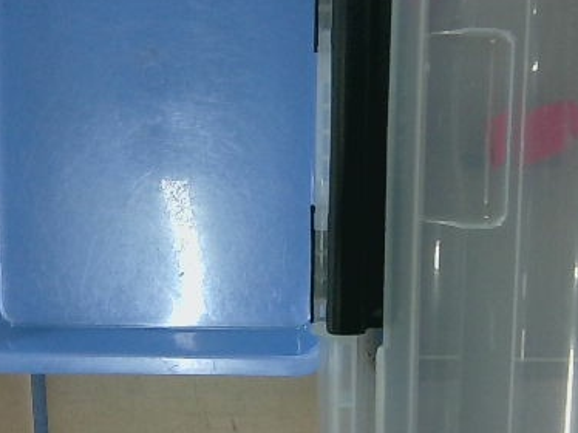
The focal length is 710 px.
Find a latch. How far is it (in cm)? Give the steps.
Pixel: (351, 127)
Edge pixels: (316, 123), (387, 125)
Apparent size = √((387 - 316)² + (125 - 123)²) = 71 px
True size ≈ 3.1 cm
Distance = focal length · true size / apparent size = 710 · 3.1 / 71 = 31.0 cm
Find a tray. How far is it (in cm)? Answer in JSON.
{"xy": [136, 96], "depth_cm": 47.8}
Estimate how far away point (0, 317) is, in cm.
49.1
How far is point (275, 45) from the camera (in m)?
0.474
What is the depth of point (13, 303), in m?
0.493
